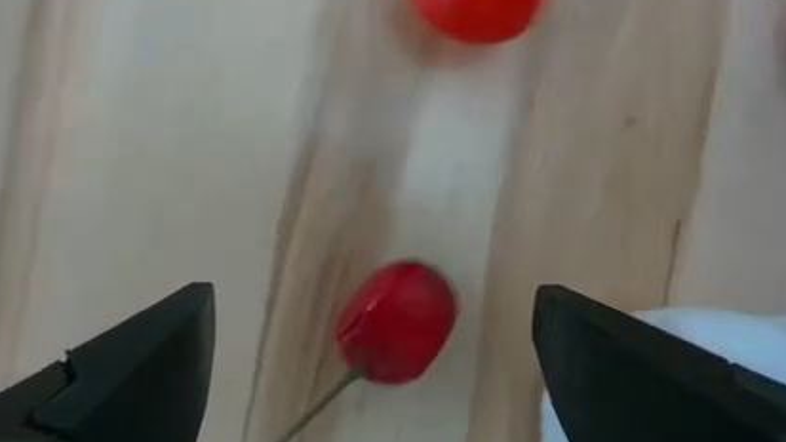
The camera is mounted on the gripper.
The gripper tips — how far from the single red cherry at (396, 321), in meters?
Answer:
0.008 meters
